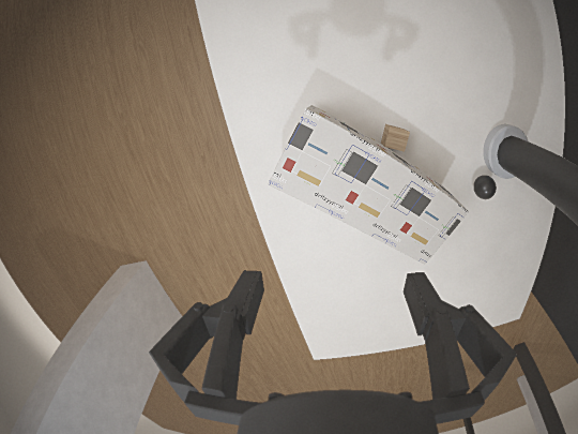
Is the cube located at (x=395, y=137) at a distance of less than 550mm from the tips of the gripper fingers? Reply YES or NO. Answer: YES.
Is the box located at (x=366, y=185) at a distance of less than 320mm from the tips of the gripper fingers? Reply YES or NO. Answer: YES.
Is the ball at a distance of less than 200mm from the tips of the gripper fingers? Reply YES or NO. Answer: NO.
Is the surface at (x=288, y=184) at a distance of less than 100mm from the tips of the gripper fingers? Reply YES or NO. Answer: NO.
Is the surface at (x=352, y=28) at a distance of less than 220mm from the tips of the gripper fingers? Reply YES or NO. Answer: NO.
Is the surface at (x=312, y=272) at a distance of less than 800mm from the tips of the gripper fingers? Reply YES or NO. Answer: YES.
